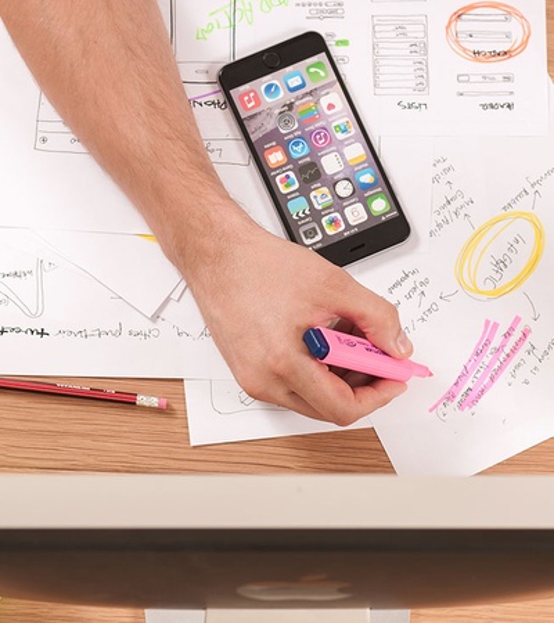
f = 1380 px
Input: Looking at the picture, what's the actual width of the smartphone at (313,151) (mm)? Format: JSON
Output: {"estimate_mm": 68}
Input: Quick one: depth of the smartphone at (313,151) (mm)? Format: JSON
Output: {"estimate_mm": 835}
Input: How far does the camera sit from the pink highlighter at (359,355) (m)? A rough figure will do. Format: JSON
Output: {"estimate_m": 0.76}
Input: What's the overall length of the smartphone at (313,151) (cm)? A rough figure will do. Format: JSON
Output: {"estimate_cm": 14}
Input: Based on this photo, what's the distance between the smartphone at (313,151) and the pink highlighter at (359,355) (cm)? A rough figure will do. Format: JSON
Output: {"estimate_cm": 14}
